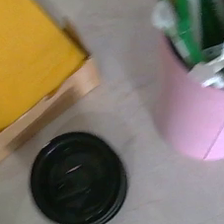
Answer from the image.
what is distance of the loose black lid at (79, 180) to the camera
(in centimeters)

Around 37.0 centimeters.

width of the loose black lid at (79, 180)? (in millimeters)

That'd be about 92 millimeters.

